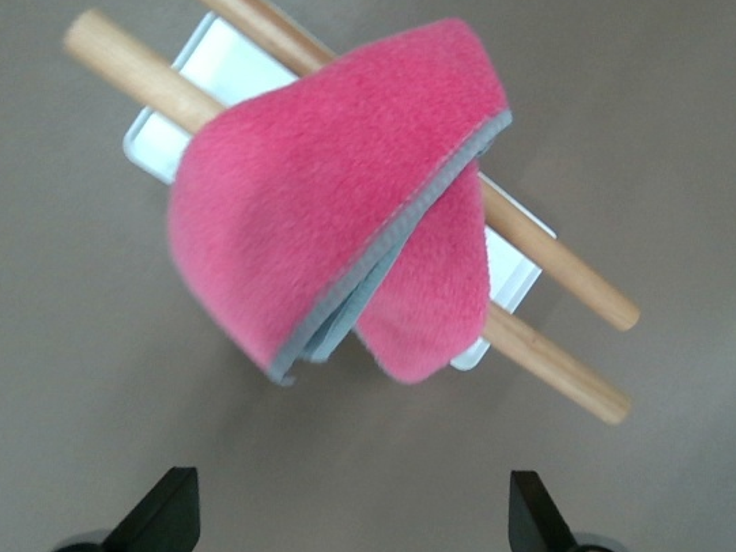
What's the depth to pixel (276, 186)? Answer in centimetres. About 15.8 centimetres
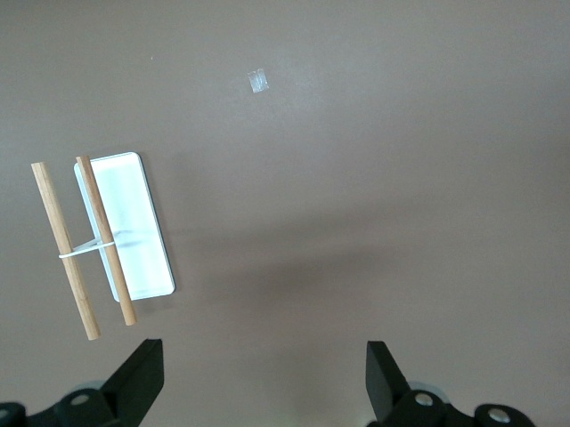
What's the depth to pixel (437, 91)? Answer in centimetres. About 51.2 centimetres
